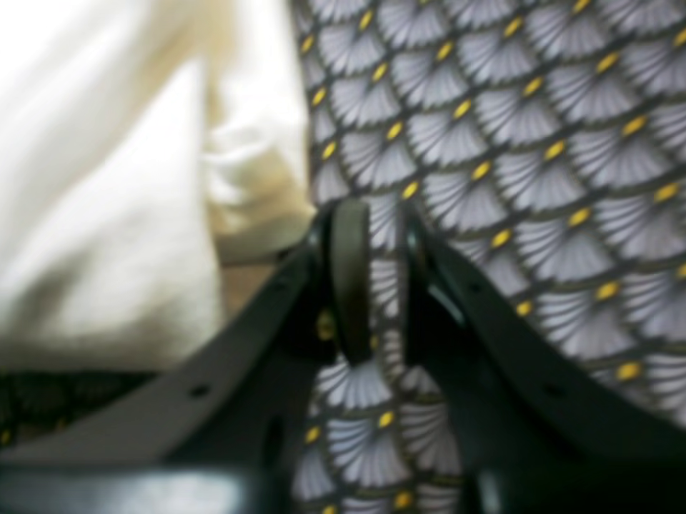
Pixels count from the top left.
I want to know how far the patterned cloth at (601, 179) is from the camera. 130mm.
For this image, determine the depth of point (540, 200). 134mm.
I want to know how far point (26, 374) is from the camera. 182mm.
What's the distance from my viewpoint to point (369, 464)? 136mm.
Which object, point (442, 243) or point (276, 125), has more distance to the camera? Point (276, 125).
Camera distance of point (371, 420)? 138mm.
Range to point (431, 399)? 133mm.
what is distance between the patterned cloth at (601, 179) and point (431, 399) 98mm.
